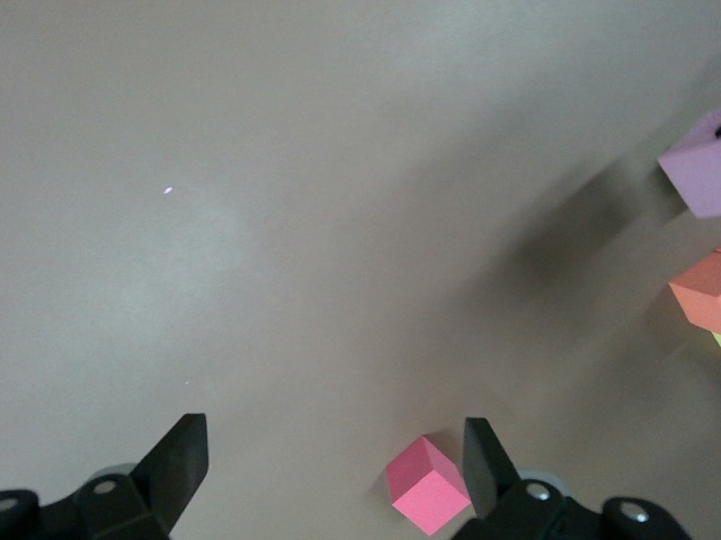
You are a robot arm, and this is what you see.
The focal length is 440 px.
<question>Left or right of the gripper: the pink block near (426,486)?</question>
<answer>right</answer>
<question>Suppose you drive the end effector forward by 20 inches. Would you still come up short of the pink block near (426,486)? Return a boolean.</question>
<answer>False</answer>
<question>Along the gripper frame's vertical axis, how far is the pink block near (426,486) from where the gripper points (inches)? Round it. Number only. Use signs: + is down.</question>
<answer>+7</answer>
